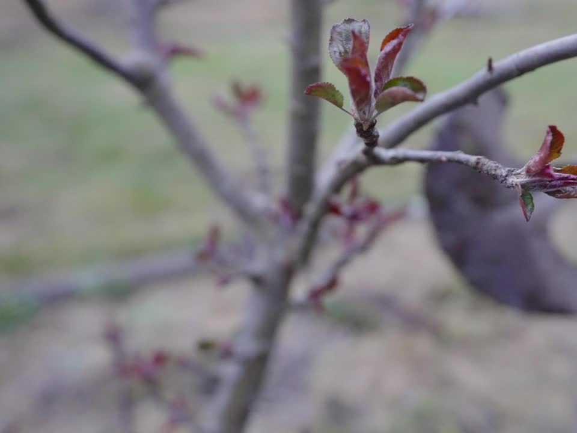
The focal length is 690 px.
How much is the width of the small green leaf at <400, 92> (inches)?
about 0.4 in
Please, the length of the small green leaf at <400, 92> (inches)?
about 0.8 in
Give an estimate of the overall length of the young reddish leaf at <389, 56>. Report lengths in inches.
about 1.1 in
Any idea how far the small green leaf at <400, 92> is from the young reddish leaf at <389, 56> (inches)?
about 0.7 in
